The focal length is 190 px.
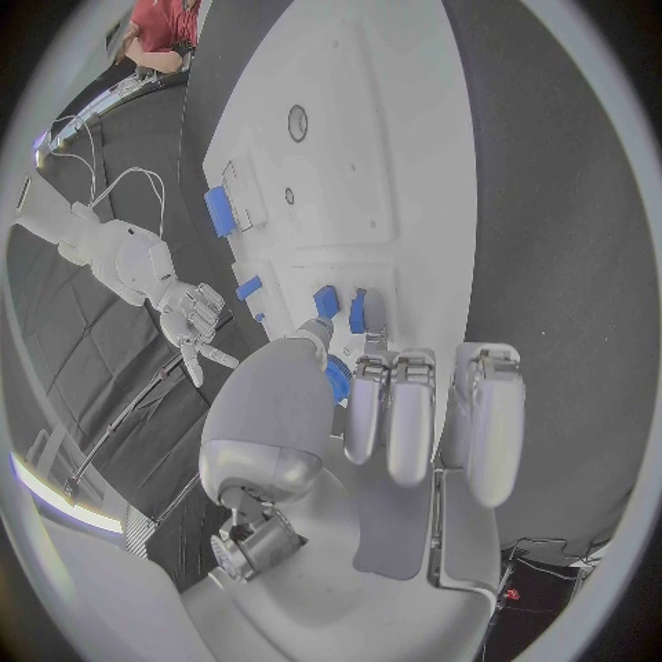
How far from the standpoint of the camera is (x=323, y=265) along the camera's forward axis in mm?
165

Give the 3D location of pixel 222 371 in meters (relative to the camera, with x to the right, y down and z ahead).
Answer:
(-0.719, 0.200, 1.075)

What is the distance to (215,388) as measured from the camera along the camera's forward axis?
1.05 m

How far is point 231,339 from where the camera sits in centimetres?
109.8

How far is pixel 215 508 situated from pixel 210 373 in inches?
25.18

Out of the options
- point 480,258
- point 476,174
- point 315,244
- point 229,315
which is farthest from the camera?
point 229,315

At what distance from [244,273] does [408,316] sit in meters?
0.28

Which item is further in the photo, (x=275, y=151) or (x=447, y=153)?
(x=275, y=151)

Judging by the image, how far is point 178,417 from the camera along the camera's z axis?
2.823 ft

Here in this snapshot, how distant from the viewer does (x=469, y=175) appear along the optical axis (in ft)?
0.22

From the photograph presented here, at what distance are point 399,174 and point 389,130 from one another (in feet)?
0.07

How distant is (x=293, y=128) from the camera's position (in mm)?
108

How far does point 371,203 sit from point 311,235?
0.216 ft

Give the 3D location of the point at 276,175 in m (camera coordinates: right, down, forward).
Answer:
(-0.053, -0.114, 0.143)

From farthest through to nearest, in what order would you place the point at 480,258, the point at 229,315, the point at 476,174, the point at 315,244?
the point at 229,315
the point at 315,244
the point at 480,258
the point at 476,174

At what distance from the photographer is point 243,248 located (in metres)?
0.28

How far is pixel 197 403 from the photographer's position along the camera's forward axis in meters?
0.96

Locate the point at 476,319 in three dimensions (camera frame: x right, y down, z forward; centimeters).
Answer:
(9.5, -0.7, 10.4)

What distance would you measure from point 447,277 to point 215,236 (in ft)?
1.61

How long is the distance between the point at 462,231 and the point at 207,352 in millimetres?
386

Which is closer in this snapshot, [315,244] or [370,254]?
[370,254]

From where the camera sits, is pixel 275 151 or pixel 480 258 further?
pixel 275 151

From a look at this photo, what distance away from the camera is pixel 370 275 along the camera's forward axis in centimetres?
13.3
